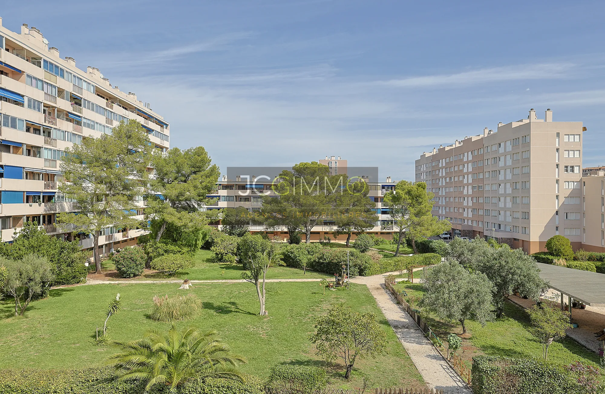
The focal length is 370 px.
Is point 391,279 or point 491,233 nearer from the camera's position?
point 391,279

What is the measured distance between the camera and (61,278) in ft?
90.9

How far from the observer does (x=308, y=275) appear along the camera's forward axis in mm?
39500

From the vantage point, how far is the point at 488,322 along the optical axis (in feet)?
82.2

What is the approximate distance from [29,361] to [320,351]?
42.1 ft

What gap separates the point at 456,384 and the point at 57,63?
43.0m

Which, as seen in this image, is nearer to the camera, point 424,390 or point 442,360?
point 424,390

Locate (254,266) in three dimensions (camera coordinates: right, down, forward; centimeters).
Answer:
(-313, 450, 2420)

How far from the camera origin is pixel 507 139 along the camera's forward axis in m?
61.4

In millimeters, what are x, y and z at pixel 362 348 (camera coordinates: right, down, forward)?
(2571, 6522, 16047)

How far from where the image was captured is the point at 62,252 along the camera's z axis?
1109 inches

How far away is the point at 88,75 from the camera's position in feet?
142

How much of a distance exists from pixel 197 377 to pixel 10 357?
10893mm

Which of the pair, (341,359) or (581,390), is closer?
(581,390)

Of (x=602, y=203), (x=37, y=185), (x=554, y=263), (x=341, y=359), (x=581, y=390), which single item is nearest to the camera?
(x=581, y=390)

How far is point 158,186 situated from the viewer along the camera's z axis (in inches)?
1649

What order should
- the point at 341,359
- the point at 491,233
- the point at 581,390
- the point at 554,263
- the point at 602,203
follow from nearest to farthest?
the point at 581,390, the point at 341,359, the point at 554,263, the point at 602,203, the point at 491,233

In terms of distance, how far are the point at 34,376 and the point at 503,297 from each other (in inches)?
1114

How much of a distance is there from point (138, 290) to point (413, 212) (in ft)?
119

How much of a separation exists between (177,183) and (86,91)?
1438 centimetres

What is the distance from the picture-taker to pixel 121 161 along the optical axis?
37.1 meters

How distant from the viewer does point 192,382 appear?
39.2 feet

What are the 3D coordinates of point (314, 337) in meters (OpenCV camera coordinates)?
(0.53, 6.33, 16.84)
